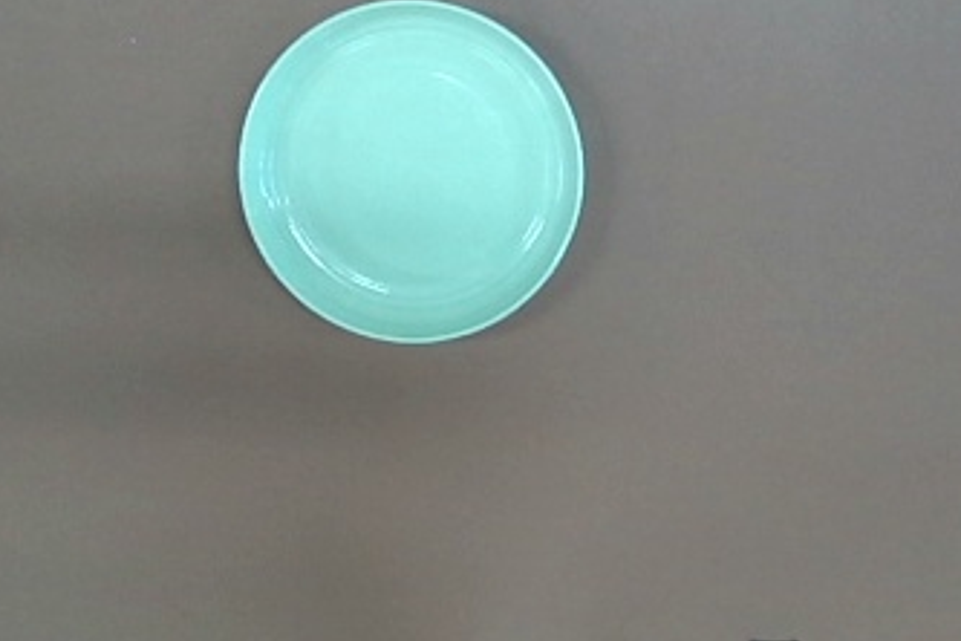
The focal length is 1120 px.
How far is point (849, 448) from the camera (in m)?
0.69
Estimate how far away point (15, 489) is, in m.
0.72
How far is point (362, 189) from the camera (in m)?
0.67
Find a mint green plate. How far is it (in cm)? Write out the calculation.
Pixel: (411, 140)
Opposite edges: (240, 171), (581, 171)
Size in the image = 581 − 240 = 341 px
True size ≈ 19.7 cm
Distance = focal length × true size / size in the image = 1120 × 19.7 / 341 = 64.7 cm
